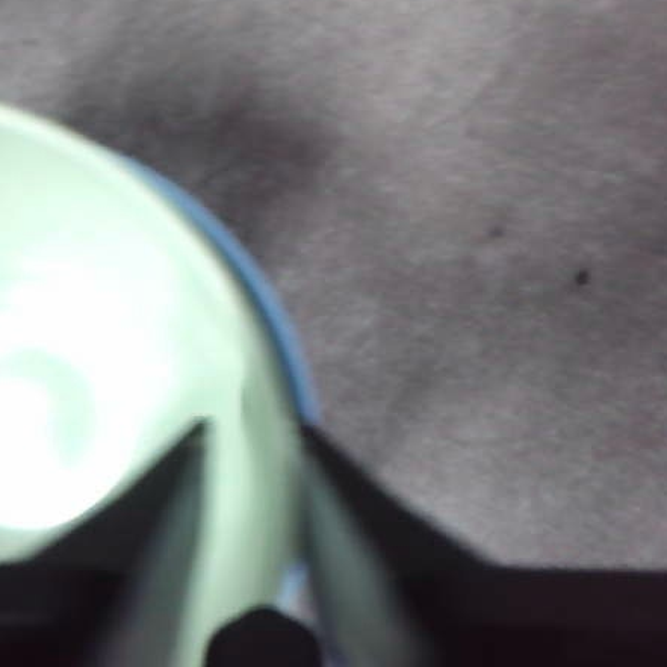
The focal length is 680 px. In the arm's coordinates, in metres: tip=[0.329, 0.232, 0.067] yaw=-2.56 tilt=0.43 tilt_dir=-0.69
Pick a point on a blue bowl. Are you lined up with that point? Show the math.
Blue bowl: pixel (279, 335)
Going straight down, the gripper lands at: (252, 433)
Offset right in the image ≈ 0.005 m
Offset up in the image ≈ 0.019 m
Image right, in the arm's axes = (cos(yaw), sin(yaw)) = (cos(-2.56), sin(-2.56)) = (-0.836, -0.549)
Image up, in the arm's axes = (-sin(yaw), cos(yaw)) = (0.549, -0.836)
Move = offset right × image right + offset up × image up = 0.005 × (-0.836, -0.549) + 0.019 × (0.549, -0.836) = (0.006, -0.019) m
Target = tip + move = (0.329, 0.232) + (0.006, -0.019) = (0.335, 0.213) m
Distance to move = √(0.006² + (-0.019)²) = 0.01992 m
Lined up (within 0.02 m)? 0.01992 < 0.02, so yes
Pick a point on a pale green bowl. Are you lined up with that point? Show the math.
Pale green bowl: pixel (15, 351)
Going straight down, the gripper lands at: (252, 433)
Offset right in the image ≈ -0.068 m
Offset up in the image ≈ 0.013 m
Image right, in the arm's axes = (cos(yaw), sin(yaw)) = (cos(-2.56), sin(-2.56)) = (-0.836, -0.549)
Image up, in the arm's axes = (-sin(yaw), cos(yaw)) = (0.549, -0.836)
Move = offset right × image right + offset up × image up = -0.068 × (-0.836, -0.549) + 0.013 × (0.549, -0.836) = (0.064, 0.026) m
Target = tip + move = (0.329, 0.232) + (0.064, 0.026) = (0.393, 0.258) m
Distance to move = √(0.064² + 0.026²) = 0.069 m
Lined up (within 0.02 m)? 0.069 ≥ 0.02, so no
